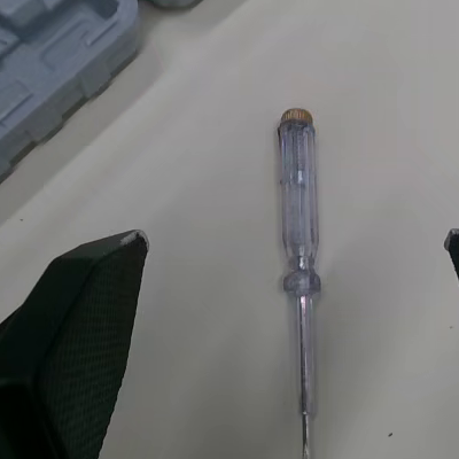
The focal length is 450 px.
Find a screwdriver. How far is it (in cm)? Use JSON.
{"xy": [301, 234], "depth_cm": 16.5}
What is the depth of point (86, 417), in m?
0.067
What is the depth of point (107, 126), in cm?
17.6
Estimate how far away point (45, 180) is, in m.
0.168
